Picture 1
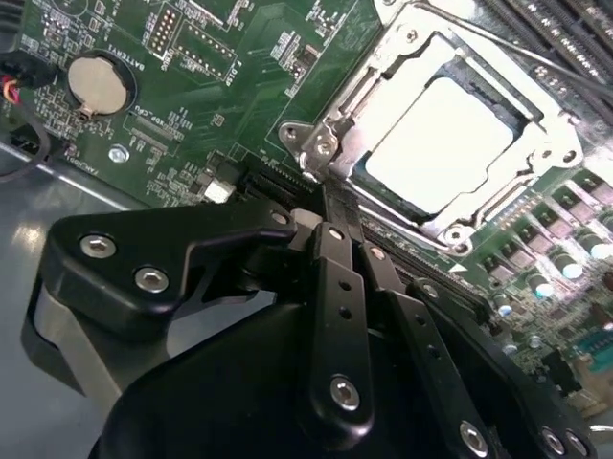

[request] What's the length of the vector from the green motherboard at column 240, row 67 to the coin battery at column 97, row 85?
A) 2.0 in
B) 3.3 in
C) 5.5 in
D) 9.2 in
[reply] A
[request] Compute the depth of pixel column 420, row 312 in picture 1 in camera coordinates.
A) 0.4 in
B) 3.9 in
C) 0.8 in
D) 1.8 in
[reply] B
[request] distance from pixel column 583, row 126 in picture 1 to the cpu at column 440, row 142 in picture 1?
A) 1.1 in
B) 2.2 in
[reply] B
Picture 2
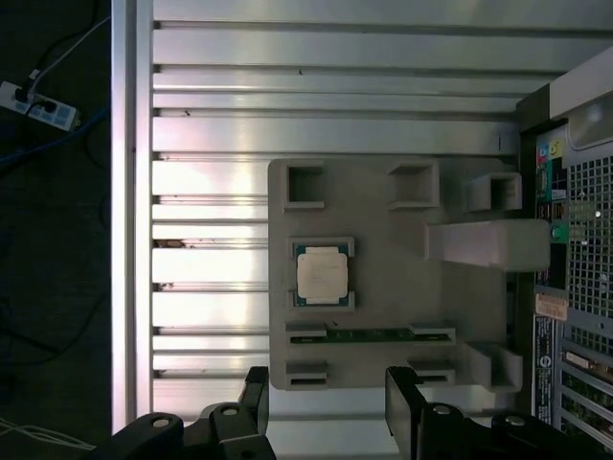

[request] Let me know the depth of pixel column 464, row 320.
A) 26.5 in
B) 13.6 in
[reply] B
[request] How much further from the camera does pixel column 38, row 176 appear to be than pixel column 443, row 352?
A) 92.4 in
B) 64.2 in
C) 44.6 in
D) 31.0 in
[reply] D
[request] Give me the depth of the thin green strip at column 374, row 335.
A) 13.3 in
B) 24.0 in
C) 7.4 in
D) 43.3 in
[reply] A
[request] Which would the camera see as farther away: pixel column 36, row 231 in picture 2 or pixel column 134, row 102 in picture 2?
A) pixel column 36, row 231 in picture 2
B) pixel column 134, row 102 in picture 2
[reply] A
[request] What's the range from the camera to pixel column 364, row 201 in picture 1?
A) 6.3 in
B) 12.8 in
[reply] A
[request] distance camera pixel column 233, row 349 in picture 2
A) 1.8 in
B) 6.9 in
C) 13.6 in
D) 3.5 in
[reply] C
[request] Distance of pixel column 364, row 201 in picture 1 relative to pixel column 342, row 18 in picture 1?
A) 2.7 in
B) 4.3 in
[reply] A
